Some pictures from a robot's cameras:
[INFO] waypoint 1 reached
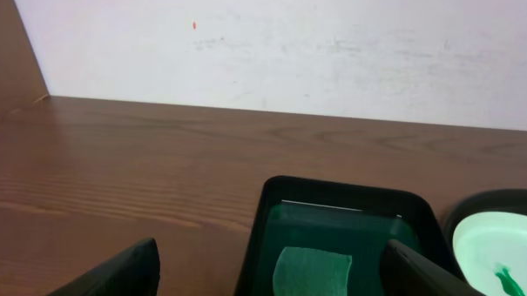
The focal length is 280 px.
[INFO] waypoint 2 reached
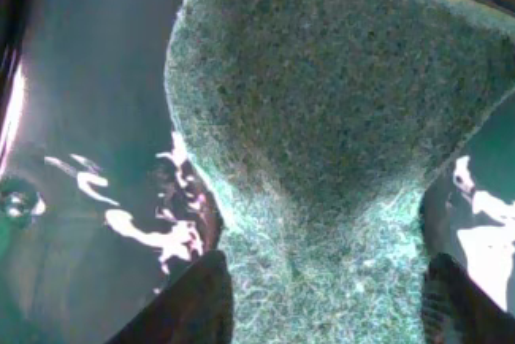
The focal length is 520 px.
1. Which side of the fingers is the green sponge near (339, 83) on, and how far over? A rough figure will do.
right 3 millimeters
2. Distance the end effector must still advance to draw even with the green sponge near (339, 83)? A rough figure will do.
8 millimeters
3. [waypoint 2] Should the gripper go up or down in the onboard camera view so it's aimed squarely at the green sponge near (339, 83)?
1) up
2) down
1
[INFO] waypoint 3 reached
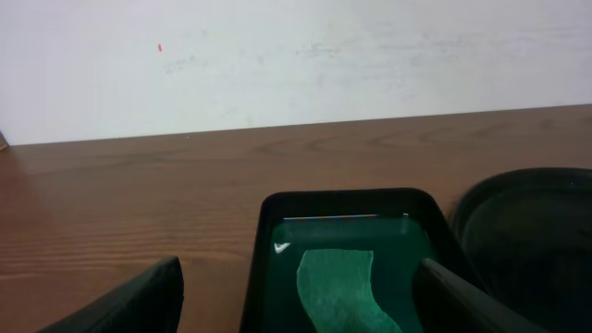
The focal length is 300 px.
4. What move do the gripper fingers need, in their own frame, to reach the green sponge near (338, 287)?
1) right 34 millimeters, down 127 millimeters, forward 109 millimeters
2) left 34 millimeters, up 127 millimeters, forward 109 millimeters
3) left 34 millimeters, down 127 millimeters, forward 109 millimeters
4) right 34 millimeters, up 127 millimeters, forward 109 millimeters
1
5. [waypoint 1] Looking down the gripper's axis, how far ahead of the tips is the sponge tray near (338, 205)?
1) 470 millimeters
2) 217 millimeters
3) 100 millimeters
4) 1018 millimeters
2
